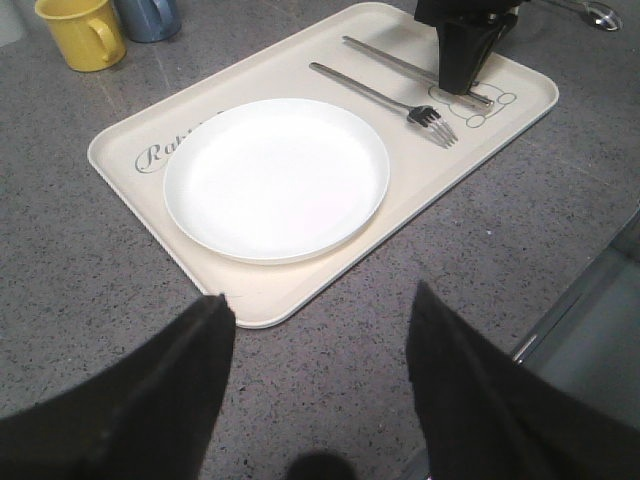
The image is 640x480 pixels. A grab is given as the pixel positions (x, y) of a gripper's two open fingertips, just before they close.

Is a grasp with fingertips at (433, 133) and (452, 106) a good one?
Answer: No

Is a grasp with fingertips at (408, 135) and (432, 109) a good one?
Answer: Yes

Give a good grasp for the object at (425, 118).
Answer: [[401, 116], [445, 132]]

